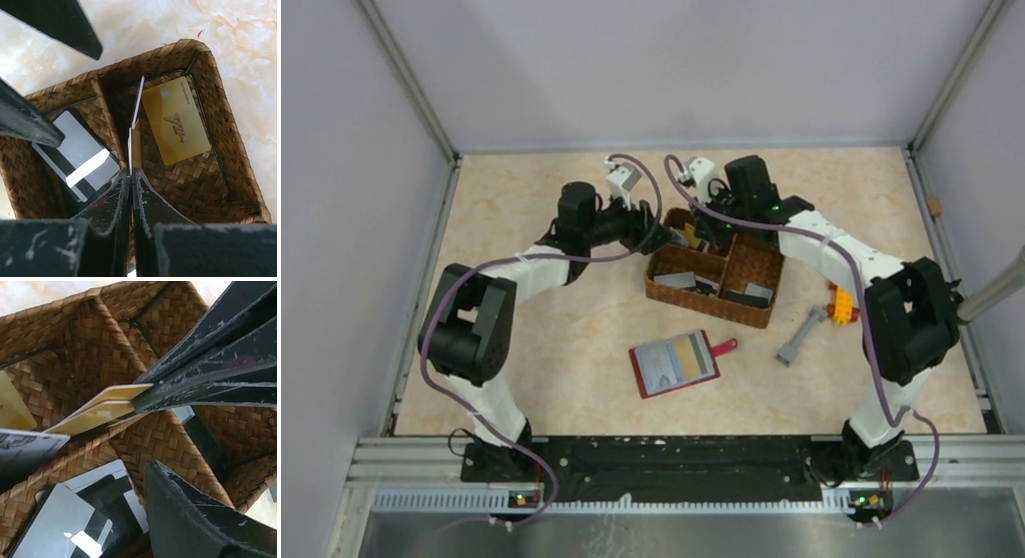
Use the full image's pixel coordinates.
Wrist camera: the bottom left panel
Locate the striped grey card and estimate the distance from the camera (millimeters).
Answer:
(60,547), 265 millimeters

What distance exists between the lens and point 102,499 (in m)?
0.300

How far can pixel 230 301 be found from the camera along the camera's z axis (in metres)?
0.146

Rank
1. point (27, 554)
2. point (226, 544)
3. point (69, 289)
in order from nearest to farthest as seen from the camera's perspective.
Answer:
1. point (226, 544)
2. point (27, 554)
3. point (69, 289)

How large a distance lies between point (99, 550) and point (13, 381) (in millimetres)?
148

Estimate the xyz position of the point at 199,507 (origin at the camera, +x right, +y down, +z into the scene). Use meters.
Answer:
(0.015, 0.022, 0.099)

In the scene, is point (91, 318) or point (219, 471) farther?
point (219, 471)

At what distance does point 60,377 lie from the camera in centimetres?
32.1

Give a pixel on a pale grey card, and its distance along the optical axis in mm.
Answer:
(8,446), 190 mm

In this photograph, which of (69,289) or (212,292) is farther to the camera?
(212,292)

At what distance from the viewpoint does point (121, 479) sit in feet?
1.041

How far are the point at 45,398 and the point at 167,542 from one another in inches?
8.44

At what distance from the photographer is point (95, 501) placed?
0.296 meters

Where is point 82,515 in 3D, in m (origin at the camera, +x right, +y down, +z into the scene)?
(-0.043, 0.073, 0.283)

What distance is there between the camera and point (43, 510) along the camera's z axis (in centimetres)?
26.7

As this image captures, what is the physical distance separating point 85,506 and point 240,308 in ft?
0.639

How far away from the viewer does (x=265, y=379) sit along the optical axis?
16.5 centimetres

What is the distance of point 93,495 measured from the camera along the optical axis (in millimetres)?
297

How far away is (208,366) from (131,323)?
0.254m

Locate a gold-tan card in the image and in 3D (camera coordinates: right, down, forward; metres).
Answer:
[95, 411], at (-0.021, -0.004, 0.180)
